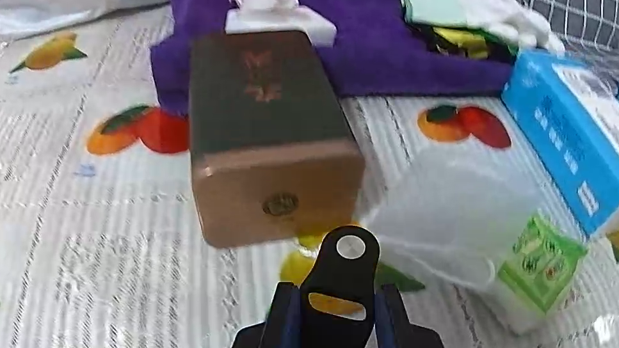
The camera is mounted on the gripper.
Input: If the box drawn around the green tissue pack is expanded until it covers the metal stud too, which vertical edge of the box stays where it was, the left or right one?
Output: Right.
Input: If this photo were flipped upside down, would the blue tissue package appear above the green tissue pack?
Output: No.
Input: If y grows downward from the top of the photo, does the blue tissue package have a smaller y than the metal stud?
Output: Yes.
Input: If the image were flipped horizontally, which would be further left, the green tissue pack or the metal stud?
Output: The green tissue pack.
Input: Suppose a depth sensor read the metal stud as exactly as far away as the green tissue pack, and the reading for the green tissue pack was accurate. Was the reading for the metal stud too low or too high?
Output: Too high.
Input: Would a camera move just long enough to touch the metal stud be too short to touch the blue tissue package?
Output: Yes.
